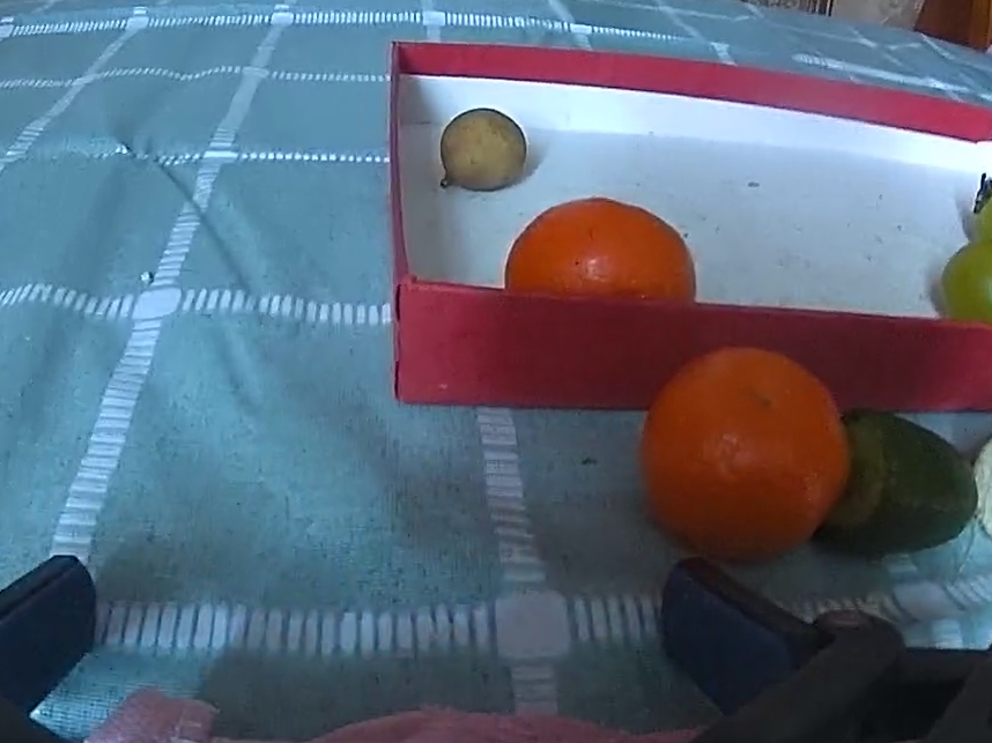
Would the part of the red box at (817, 199) survive a crop that discards the right half of the image?
no
Would a block dropped immediately to the image-right of the green fruit at (991, 282) crowd the space between the green fruit at (991, 282) and the yellow-green fruit at (483, 147)?
no
Which way should the green fruit at (991, 282) be pushed to move it toward the middle of the photo, left or right?
left
What sign is the red box at (817, 199)'s horizontal offset from centre if leftward counts as positive, positive or negative?
negative
